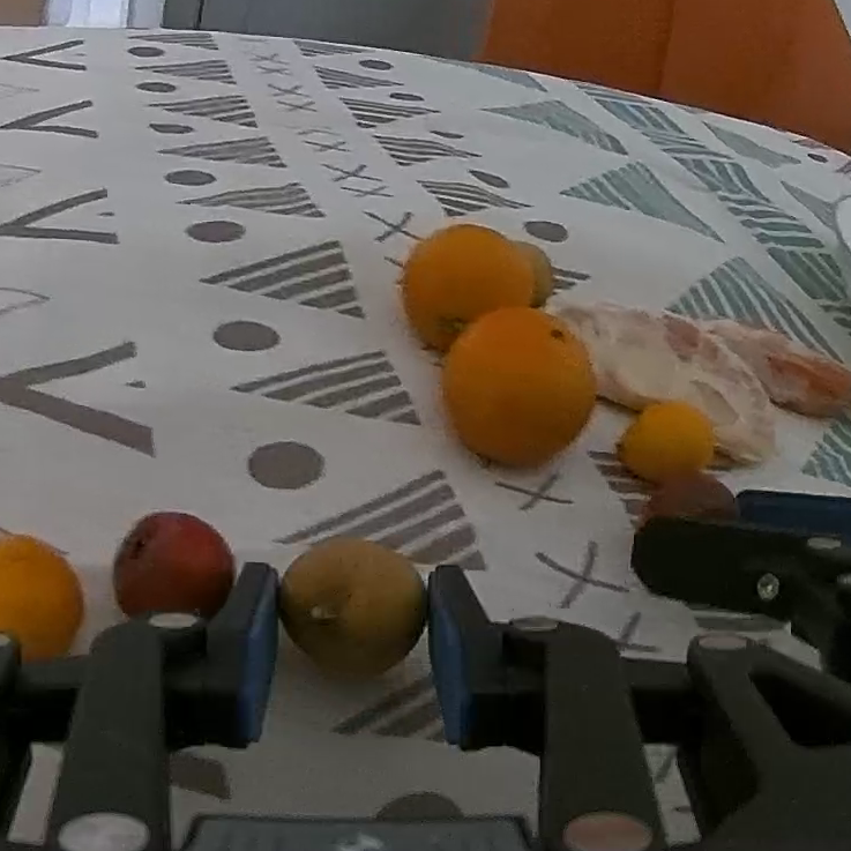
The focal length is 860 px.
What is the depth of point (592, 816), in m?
0.062
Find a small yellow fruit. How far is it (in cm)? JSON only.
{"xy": [670, 437], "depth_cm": 22.3}
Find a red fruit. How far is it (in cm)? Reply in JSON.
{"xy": [170, 561], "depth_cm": 15.5}
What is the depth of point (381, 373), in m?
0.241
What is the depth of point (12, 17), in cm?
139.6
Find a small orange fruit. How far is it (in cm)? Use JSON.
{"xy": [516, 374], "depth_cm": 21.0}
